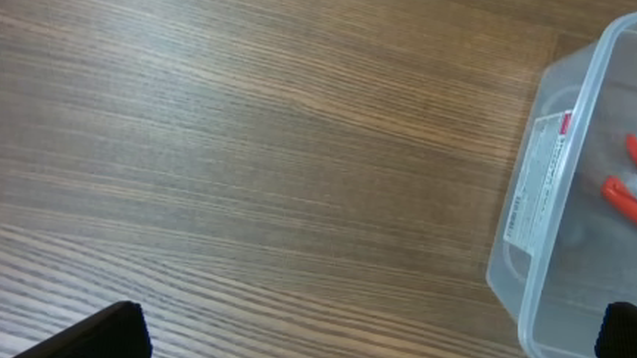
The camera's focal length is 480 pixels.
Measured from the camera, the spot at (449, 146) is 32.0cm away.
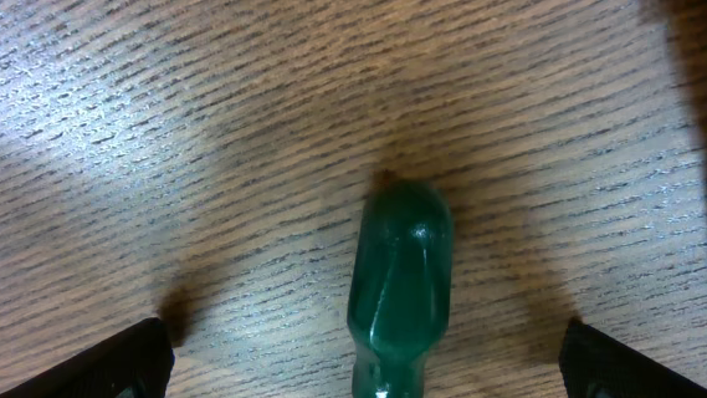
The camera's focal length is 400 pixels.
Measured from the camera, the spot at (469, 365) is 10.0cm away.
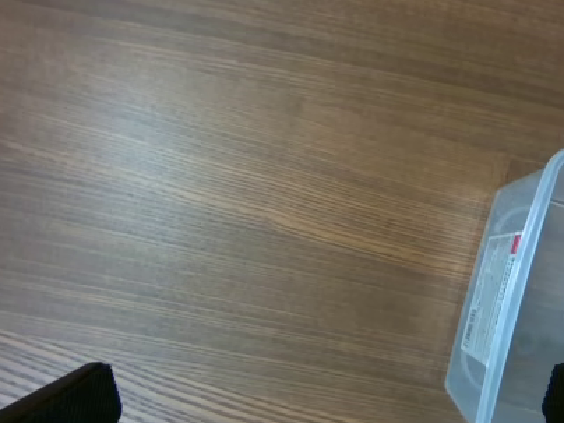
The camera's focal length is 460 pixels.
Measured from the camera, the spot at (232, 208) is 34.1cm away.
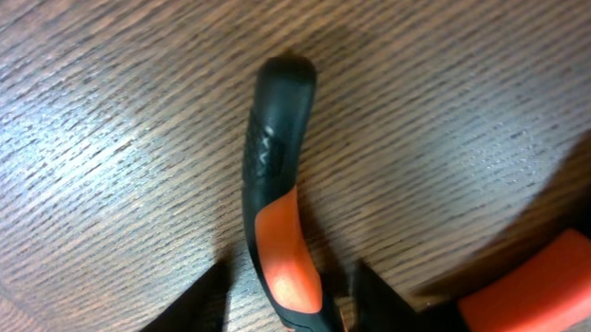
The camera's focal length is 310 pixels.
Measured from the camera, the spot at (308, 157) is 7.8cm away.
